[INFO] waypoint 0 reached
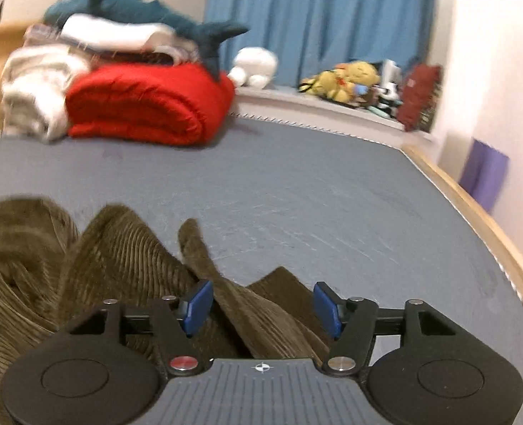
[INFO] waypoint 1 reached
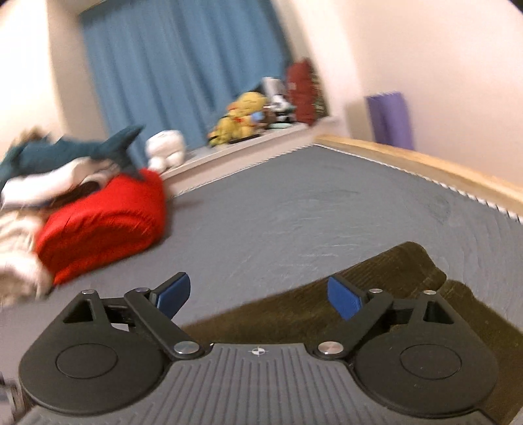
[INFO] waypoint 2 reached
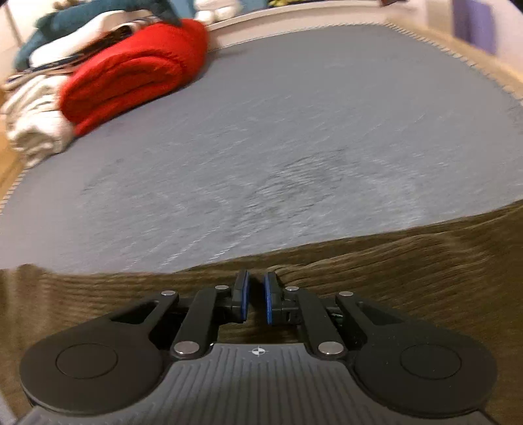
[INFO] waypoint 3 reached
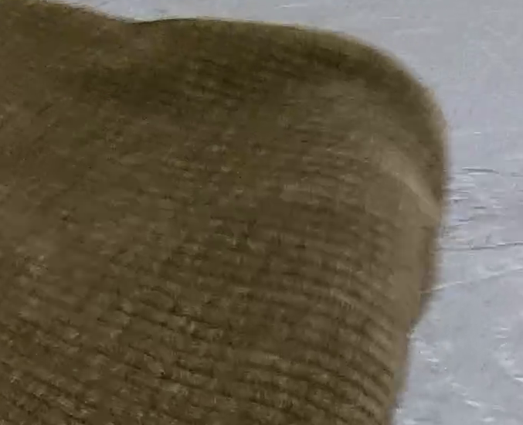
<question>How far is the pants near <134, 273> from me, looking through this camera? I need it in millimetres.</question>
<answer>212</answer>
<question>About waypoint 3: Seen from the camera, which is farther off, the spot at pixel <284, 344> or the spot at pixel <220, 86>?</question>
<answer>spot at pixel <220, 86></answer>
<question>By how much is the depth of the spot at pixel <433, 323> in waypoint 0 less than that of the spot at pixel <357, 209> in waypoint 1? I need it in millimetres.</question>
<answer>523</answer>
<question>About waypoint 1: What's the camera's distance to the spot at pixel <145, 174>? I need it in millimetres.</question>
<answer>1027</answer>
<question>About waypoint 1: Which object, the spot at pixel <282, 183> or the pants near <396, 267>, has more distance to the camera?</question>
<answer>spot at pixel <282, 183></answer>
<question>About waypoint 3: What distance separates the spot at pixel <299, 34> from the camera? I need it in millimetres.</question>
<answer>290</answer>
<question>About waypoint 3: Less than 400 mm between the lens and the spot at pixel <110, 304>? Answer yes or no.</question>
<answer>yes</answer>
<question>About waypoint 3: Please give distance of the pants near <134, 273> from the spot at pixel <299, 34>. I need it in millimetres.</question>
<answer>154</answer>
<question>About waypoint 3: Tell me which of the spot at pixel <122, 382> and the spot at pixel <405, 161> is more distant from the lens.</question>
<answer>spot at pixel <405, 161></answer>
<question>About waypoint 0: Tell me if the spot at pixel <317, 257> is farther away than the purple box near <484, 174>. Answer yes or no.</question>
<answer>no</answer>
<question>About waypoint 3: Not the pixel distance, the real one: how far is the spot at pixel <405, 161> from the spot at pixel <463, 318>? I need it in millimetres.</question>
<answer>87</answer>
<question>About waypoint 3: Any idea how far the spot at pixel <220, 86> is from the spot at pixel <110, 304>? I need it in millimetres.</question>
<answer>126</answer>
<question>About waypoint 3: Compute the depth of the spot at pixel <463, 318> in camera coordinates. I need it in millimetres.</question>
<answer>276</answer>
